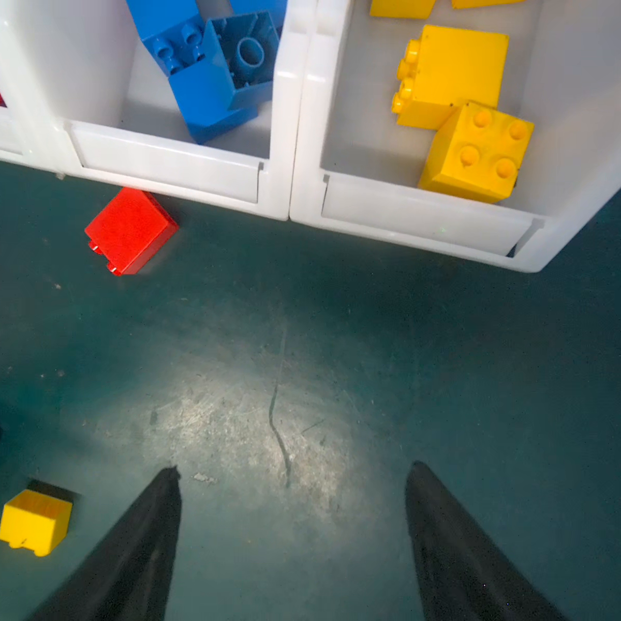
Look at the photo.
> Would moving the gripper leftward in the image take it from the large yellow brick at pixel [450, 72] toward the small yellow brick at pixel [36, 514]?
Yes
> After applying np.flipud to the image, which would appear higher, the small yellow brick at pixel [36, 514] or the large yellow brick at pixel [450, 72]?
The small yellow brick
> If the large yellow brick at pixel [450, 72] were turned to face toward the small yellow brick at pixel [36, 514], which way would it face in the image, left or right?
Left
